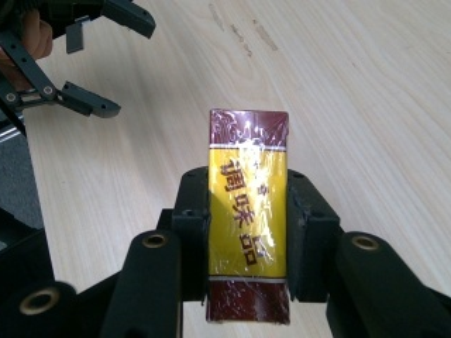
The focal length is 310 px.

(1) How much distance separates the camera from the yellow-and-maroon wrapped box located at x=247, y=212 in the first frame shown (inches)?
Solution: Around 3.5 inches.
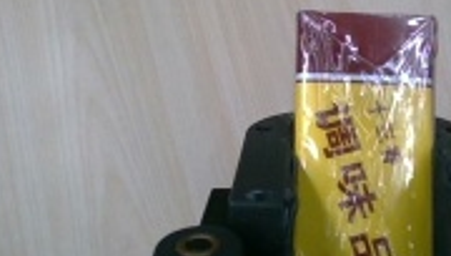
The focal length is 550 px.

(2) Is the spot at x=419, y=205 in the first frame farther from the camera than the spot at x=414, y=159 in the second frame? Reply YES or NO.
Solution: YES.
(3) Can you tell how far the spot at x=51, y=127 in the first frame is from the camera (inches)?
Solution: Around 13.2 inches.
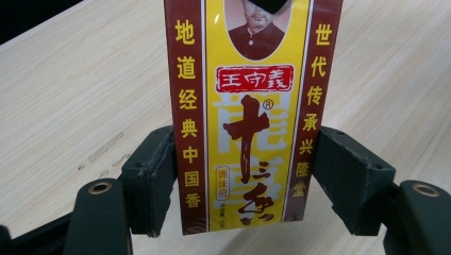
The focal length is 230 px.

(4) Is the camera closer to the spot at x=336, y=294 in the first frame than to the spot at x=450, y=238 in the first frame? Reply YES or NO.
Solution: YES.
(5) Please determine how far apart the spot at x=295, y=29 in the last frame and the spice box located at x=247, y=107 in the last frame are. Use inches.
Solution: Around 1.1 inches.
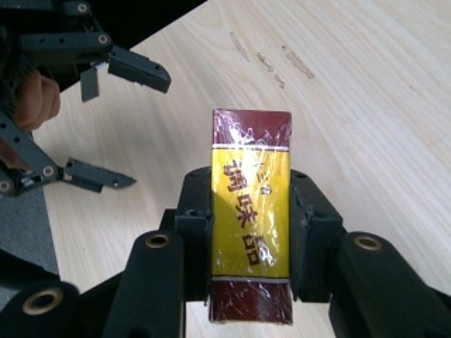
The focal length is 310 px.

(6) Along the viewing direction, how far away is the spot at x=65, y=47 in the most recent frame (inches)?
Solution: Around 6.9 inches.
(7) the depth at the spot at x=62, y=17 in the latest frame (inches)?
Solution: Around 7.0 inches.
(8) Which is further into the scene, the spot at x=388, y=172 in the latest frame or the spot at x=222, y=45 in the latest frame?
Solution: The spot at x=222, y=45 in the latest frame.
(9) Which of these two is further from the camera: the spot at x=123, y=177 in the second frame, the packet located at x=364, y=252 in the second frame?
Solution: The spot at x=123, y=177 in the second frame.
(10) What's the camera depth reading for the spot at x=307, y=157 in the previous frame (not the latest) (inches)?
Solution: Around 3.6 inches.
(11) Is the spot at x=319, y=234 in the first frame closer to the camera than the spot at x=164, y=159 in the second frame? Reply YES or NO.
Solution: YES.
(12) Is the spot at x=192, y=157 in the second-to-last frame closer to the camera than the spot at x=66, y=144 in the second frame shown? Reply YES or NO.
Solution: YES.
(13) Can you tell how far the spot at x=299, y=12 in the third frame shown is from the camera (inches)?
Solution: Around 2.8 inches.
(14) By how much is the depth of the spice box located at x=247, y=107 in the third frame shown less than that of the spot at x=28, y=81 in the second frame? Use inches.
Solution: 9.4 inches.
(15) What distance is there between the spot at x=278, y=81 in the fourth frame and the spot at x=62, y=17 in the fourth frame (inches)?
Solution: Around 7.3 inches.
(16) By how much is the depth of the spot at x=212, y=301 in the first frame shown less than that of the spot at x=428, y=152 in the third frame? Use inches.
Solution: 3.4 inches.
